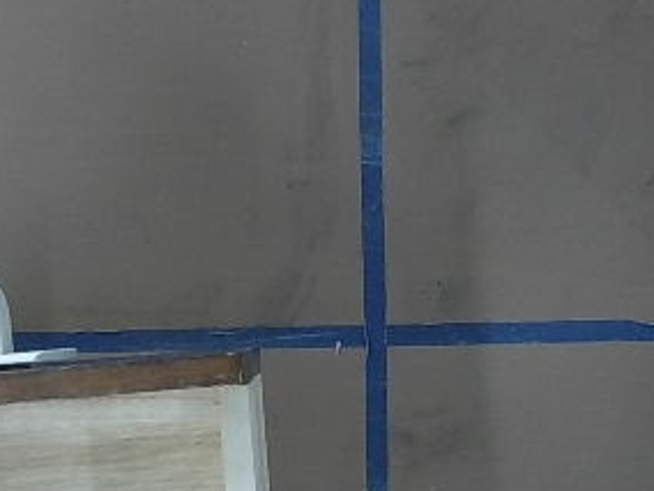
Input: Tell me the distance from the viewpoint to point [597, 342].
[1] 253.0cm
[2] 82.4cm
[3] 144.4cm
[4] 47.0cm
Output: [4] 47.0cm
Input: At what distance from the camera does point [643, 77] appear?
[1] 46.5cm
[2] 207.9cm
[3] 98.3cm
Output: [1] 46.5cm
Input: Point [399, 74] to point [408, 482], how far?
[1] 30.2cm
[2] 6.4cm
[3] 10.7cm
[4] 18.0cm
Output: [4] 18.0cm
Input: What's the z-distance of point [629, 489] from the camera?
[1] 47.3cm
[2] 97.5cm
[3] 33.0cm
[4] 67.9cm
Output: [1] 47.3cm
